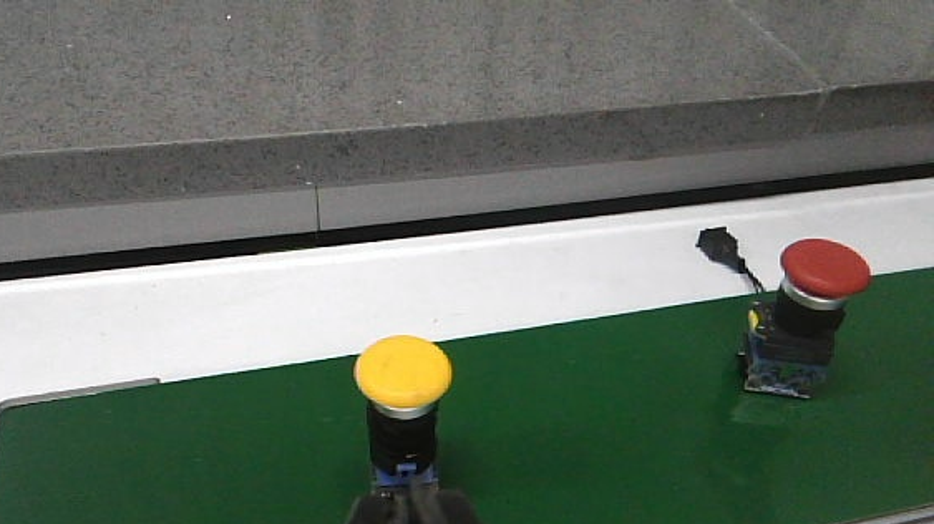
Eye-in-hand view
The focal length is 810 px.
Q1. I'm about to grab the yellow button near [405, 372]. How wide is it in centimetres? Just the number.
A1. 3.5

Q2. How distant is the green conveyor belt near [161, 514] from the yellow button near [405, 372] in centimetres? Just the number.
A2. 13.5

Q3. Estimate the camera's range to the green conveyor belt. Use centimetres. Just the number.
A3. 35.7

